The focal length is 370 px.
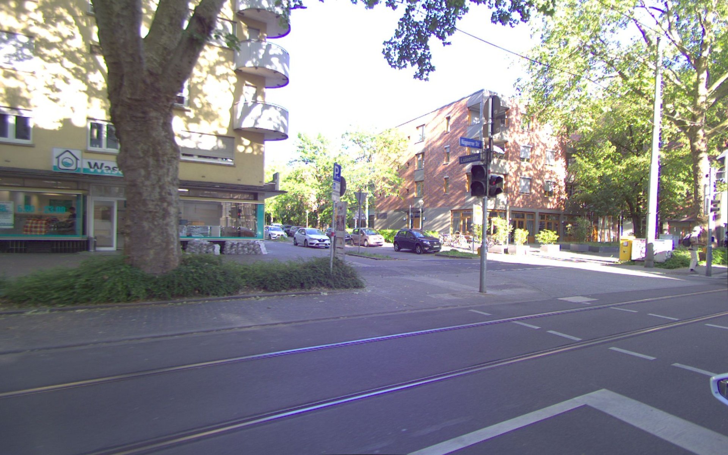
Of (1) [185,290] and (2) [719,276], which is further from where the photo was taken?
(2) [719,276]

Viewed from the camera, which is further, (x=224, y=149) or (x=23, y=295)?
(x=224, y=149)

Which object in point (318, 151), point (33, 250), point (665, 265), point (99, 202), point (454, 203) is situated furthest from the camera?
point (318, 151)

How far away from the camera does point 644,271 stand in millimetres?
14200

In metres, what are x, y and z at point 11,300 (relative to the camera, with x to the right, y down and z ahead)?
(-6.02, 1.13, 6.31)

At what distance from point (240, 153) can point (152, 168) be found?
11.9m

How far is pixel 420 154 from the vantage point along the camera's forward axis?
142 ft

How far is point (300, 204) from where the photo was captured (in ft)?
208

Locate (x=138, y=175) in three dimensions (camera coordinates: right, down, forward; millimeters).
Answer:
(-4242, -980, 6944)

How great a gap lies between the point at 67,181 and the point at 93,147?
11.6 ft

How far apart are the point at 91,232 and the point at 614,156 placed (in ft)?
142

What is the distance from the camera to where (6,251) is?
1391 centimetres

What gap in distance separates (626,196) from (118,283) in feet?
134

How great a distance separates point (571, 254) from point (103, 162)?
80.1 ft

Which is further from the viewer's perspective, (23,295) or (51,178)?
(51,178)

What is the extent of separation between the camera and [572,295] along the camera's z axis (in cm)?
883

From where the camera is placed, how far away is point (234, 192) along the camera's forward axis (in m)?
21.5

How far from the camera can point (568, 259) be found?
61.3 feet

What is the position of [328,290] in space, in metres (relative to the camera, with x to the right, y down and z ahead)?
(-0.86, 1.32, 8.46)

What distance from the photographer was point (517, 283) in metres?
10.5

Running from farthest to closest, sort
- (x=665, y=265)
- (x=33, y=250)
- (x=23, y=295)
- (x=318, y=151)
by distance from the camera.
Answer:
(x=318, y=151) → (x=665, y=265) → (x=33, y=250) → (x=23, y=295)

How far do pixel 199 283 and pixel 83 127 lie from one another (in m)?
12.7

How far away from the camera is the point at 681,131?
19274 millimetres
